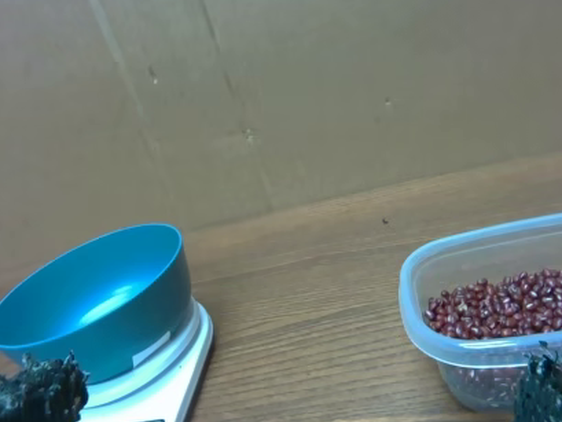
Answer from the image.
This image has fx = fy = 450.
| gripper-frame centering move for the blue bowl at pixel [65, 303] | left by 9.2 in, down by 7.1 in |
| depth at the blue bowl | 16.9 in |
